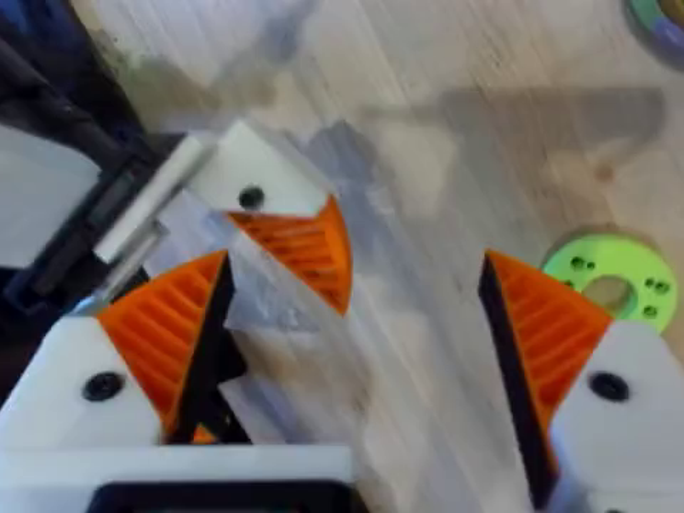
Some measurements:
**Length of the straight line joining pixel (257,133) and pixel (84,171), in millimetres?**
approximately 71mm

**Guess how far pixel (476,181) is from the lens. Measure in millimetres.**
approximately 377mm

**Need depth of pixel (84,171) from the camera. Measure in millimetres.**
approximately 212mm

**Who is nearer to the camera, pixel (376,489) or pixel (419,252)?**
pixel (419,252)

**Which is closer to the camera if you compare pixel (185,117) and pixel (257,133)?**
pixel (257,133)

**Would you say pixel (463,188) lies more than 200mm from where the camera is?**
yes

